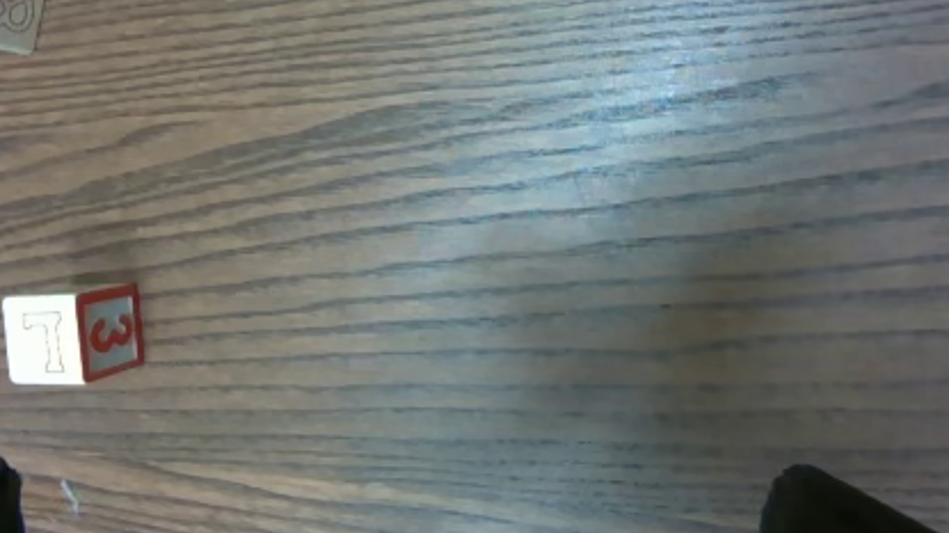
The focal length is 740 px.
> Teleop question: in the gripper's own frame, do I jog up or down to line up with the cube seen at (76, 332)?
It's down in the gripper's frame.
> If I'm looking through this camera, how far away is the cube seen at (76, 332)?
About 23.4 cm from the camera.
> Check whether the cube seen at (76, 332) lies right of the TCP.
No.
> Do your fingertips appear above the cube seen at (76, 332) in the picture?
No.
